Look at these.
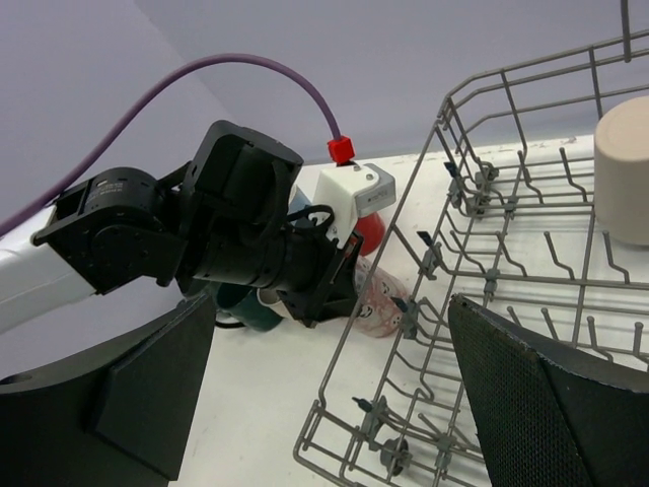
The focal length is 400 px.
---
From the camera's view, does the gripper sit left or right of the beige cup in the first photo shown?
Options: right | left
left
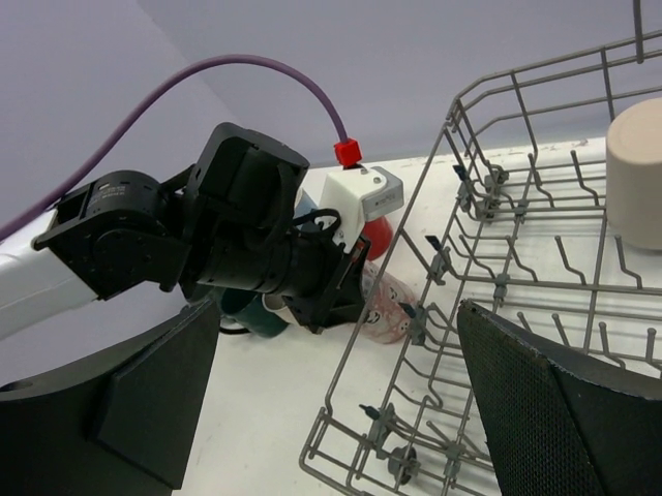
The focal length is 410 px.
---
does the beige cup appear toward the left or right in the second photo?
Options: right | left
right
